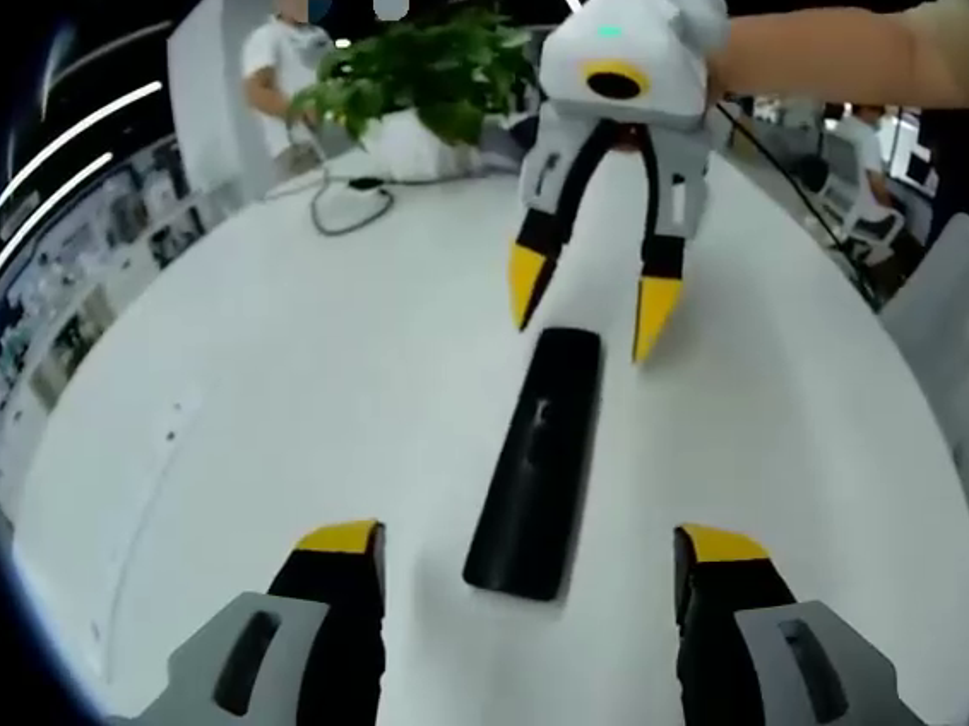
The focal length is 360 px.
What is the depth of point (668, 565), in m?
0.127
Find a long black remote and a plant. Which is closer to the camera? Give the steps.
Long black remote: at (521, 545), depth ≈ 12.9 cm
Plant: at (456, 71), depth ≈ 37.1 cm
Comparison: 12.9 < 37.1
Answer: long black remote
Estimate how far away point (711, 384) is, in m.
0.200
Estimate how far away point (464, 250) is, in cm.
33.7
